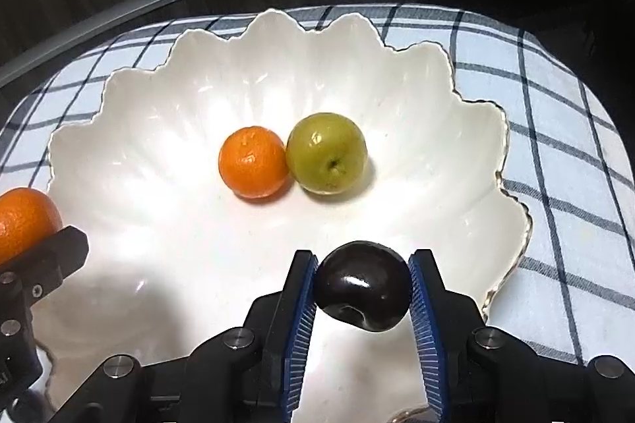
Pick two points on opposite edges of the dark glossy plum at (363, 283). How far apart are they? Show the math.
True span ≈ 2.5 cm
Opposite edges: (349, 324), (379, 243)
Span in the image = sqrt((379 - 349)^2 + (324 - 243)^2) = 86 px
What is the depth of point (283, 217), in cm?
24.1
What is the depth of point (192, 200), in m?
0.25
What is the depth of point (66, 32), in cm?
54.2
